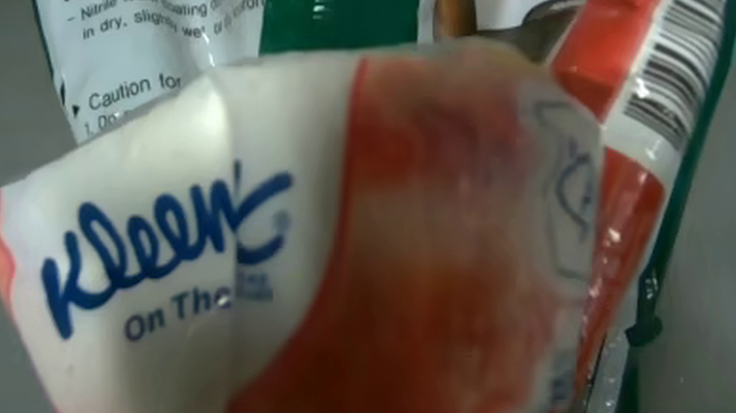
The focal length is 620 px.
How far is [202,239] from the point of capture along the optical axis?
0.061 meters

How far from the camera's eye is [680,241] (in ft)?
0.352

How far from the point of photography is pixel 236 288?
0.061m

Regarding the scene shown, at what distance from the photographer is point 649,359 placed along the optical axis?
0.105m

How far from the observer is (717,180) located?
0.109 meters

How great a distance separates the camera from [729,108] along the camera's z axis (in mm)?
111

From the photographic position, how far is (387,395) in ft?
0.198

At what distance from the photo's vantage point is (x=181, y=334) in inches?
2.37

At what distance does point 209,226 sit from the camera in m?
0.061
